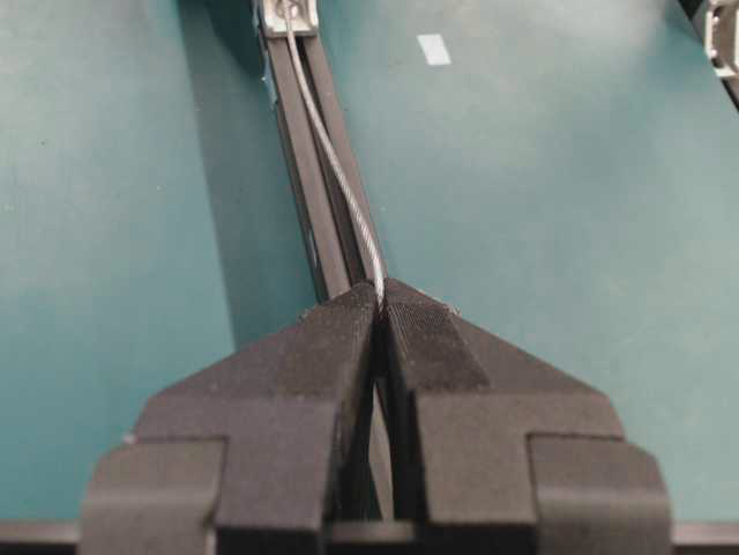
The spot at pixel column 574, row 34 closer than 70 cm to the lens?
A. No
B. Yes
B
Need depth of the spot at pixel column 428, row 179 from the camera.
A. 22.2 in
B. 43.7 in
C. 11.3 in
C
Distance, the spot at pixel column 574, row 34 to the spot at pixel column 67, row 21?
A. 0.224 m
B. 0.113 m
A
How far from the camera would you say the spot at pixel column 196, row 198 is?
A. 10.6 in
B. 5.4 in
A
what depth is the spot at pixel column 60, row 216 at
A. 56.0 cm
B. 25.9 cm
B
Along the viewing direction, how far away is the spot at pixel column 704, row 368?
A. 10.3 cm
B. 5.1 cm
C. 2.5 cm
A
